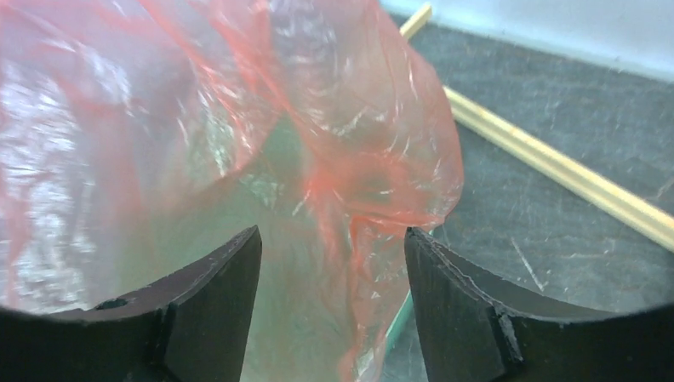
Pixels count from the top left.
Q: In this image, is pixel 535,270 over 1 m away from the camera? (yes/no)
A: No.
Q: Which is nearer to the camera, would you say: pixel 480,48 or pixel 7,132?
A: pixel 7,132
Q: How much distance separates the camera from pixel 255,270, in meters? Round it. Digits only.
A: 0.14
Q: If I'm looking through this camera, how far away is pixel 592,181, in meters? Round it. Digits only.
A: 0.42
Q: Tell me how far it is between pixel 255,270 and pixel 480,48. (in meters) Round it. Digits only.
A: 0.57
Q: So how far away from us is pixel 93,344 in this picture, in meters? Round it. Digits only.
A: 0.05
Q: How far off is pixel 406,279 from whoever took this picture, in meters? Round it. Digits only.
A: 0.22
